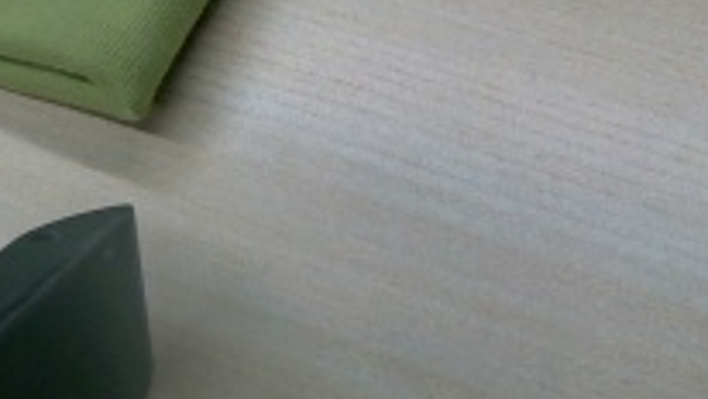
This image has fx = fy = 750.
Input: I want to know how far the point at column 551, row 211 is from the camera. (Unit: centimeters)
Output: Approximately 10.4 cm.
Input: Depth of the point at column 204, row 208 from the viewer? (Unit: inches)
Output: Estimated at 4.3 in.
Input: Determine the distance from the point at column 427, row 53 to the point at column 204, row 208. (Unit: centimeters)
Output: Straight line: 4.2 cm.
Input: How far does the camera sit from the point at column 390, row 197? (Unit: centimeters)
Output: Depth: 10.7 cm.
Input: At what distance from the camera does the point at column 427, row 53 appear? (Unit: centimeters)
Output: I'd estimate 11.7 cm.
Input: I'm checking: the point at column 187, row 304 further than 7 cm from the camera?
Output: yes
